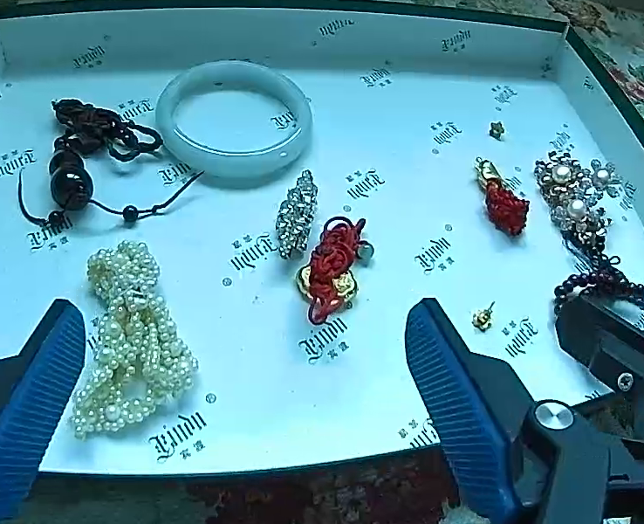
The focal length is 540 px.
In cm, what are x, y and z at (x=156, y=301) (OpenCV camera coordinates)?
(-5.3, 1.4, 16.9)

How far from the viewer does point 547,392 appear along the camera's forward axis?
192 millimetres

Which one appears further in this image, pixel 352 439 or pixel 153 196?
pixel 153 196

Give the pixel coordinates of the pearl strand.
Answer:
[133, 341]

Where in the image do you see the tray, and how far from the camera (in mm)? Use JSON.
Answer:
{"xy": [272, 17], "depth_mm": 248}

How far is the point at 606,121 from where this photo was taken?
26.9 centimetres

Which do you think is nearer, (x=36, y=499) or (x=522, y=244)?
(x=36, y=499)

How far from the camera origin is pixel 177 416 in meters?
0.163

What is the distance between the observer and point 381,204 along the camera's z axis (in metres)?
0.226

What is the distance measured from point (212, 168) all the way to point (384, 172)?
2.99 inches

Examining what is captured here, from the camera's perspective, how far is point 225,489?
15.5 cm

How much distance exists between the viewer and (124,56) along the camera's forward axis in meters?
0.243

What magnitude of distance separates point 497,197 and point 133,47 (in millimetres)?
189

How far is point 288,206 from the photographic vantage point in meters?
0.208

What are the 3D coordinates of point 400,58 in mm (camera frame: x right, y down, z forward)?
(46, -111, 281)

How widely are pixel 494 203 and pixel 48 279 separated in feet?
0.603

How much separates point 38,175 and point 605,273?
24.8cm

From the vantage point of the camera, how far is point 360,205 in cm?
22.3
